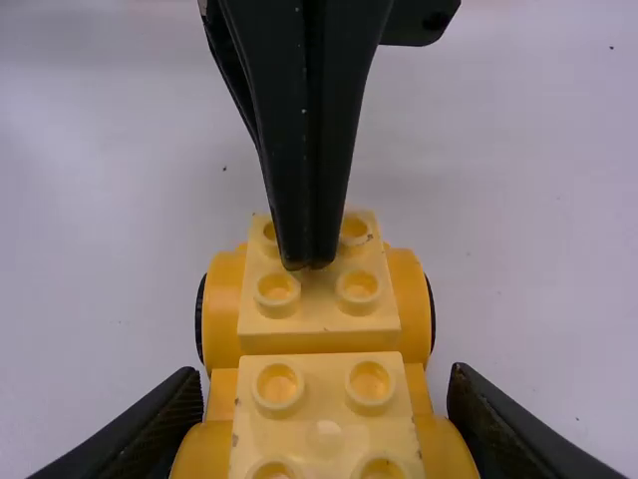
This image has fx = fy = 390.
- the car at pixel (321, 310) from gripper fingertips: 0.026 m
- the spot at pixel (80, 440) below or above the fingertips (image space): below
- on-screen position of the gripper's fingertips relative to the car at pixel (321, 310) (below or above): below
